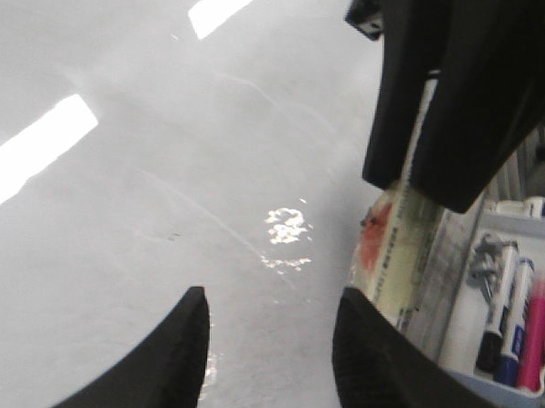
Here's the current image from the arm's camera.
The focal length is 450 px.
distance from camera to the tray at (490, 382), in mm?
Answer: About 363mm.
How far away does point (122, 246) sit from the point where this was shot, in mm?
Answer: Depth: 206mm.
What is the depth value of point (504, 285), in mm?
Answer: Roughly 439mm.
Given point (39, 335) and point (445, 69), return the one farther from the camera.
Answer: Point (39, 335), I'd say.
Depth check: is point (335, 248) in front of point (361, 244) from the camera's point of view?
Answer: nope
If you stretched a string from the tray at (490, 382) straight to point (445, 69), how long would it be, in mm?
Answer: My estimate is 321mm.
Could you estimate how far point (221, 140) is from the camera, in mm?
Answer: Close to 259mm.
